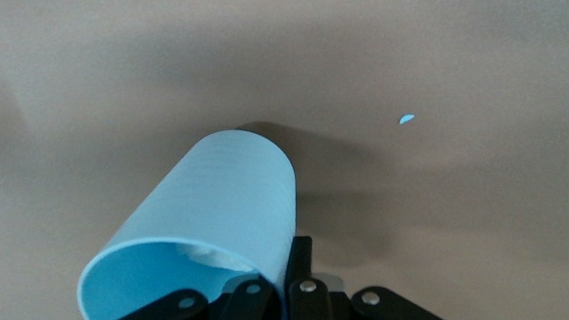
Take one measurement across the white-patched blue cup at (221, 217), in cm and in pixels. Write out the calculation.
Real size ≈ 7.3 cm
Edge pixels: (110, 240), (295, 202)
Size in pixels = √((295 − 110)² + (240 − 202)²) = 189 px
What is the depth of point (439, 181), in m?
0.18
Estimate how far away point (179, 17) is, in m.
0.18
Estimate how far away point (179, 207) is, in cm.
12.6
